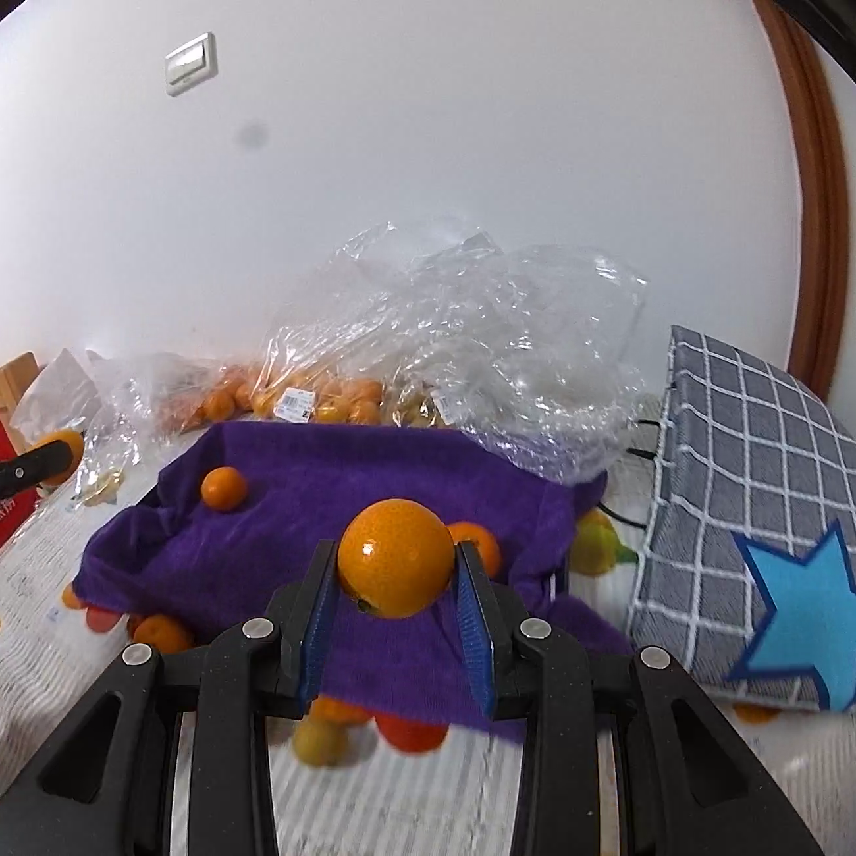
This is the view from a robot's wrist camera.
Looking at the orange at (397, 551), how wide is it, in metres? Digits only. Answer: 0.032
